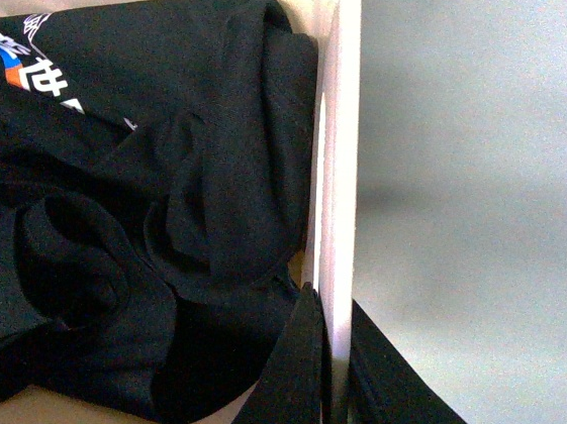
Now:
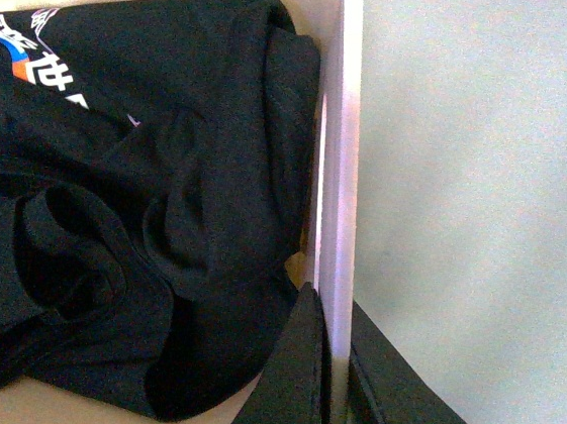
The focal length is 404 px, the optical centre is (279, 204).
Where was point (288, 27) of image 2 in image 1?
moved
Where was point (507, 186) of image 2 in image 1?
[532, 154]
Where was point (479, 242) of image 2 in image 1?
[500, 218]
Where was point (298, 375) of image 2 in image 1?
on the gripper
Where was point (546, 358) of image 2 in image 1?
out of view
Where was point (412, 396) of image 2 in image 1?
on the gripper
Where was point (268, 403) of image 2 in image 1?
on the gripper
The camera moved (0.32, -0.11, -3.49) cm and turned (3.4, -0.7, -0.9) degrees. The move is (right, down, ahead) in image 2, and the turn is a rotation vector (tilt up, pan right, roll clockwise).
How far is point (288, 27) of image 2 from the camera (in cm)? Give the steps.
Same point in image 1: it moved, so can't triangulate
Depth by eye ≈ 17.5 cm
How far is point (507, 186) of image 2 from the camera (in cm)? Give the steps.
Same point in image 1: (532, 154)
Lens distortion: small
Corrected for the turn = (532, 154) rotated by (-3.4, 0.7, 0.9) degrees = (538, 182)
Shift in x = 538 - 507 = 31 px
Pixels from centre = 538 - 279 = 259 px
Depth = (focal length × move right - pixels from centre × move ahead) / shift = (404 × 0.32 - 259 × (-3.49)) / 31 = (129.28 - (-903.91)) / 31 = 1033.19 / 31 = 33.3 cm
